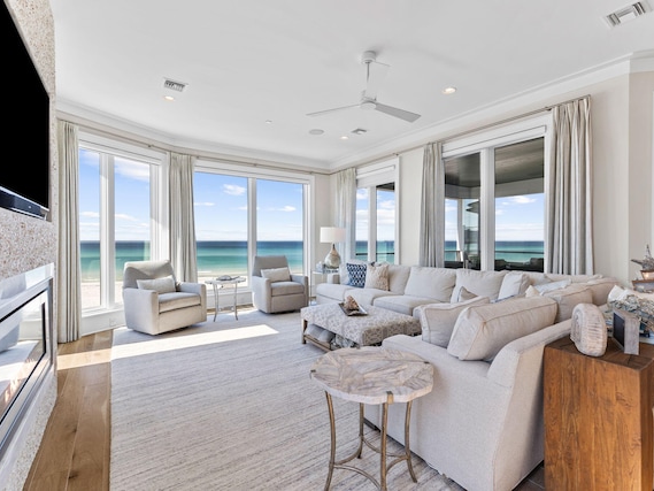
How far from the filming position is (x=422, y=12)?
7.65 feet

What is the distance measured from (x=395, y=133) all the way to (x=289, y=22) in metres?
3.01

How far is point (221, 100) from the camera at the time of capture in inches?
156

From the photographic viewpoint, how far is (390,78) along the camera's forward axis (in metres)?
3.33

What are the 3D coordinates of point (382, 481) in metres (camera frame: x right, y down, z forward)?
(0.25, 1.05, 1.51)

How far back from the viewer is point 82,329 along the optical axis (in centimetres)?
435

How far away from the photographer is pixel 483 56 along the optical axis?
9.52 ft

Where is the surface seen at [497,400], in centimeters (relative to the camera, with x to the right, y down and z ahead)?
(73, 67, 143)

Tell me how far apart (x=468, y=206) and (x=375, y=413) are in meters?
3.43

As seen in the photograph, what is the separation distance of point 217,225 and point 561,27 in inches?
247

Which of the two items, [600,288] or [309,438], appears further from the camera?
[600,288]

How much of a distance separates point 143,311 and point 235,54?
123 inches

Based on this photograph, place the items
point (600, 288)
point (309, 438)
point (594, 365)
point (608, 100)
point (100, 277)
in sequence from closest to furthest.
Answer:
point (594, 365) → point (309, 438) → point (600, 288) → point (608, 100) → point (100, 277)

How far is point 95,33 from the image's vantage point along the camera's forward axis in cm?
268

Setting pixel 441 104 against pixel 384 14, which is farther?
pixel 441 104

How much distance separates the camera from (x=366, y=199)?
6403 mm

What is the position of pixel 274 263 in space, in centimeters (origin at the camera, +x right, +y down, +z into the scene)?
(-92, 33, 601)

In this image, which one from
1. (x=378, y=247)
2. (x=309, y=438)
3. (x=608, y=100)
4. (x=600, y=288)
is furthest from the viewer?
(x=378, y=247)

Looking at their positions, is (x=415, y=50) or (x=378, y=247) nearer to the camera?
(x=415, y=50)

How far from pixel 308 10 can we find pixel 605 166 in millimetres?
3018

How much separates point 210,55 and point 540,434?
3.57 m

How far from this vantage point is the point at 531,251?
12.9 ft

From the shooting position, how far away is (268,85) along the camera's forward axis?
11.6 ft
